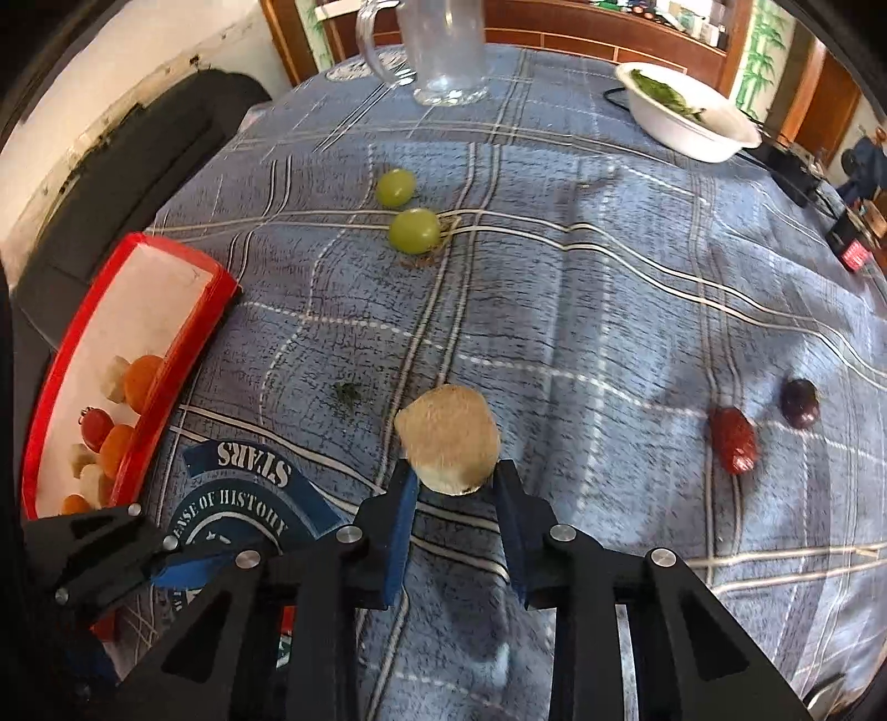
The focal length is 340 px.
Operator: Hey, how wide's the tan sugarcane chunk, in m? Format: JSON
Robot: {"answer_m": 0.030}
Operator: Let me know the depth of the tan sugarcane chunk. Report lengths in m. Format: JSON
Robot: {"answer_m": 0.102}
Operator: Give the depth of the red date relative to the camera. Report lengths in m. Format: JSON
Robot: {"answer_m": 0.113}
